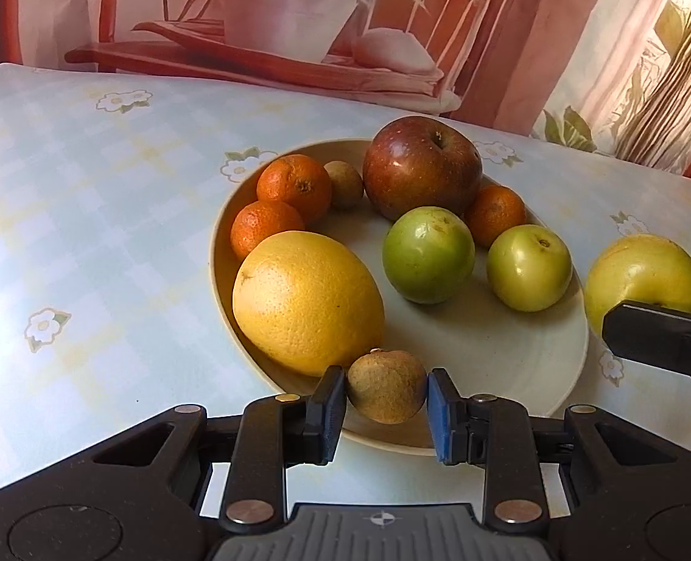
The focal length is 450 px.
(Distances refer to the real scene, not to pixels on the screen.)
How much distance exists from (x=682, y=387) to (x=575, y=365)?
115 millimetres

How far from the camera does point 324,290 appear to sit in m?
0.161

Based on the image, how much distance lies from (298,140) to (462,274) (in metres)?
0.164

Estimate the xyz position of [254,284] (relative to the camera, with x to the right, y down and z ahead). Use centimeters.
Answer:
(-3.3, 0.1, 16.2)

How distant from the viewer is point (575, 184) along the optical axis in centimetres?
35.3

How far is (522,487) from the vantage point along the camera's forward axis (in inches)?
2.51

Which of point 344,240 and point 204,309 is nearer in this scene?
point 204,309

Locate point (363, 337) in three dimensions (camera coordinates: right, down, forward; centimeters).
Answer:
(0.6, 2.1, 16.6)

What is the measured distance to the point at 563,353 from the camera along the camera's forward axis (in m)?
0.207

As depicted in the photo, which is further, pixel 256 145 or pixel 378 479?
pixel 256 145

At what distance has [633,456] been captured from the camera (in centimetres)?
7.1

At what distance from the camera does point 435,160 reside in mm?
224

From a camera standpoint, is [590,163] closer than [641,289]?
No

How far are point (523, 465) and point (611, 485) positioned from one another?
0.017 metres

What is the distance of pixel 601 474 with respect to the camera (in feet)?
0.202

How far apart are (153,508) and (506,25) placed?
1.636 ft

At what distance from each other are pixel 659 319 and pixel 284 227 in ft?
0.505

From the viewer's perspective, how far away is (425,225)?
0.648 ft

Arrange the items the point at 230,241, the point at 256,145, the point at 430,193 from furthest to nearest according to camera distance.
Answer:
the point at 256,145 → the point at 430,193 → the point at 230,241

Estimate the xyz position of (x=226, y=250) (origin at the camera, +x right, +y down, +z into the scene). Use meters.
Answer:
(-0.053, -0.013, 0.199)

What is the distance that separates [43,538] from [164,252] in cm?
19.0

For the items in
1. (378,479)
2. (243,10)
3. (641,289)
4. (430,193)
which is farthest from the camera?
(243,10)

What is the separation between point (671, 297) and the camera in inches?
4.62
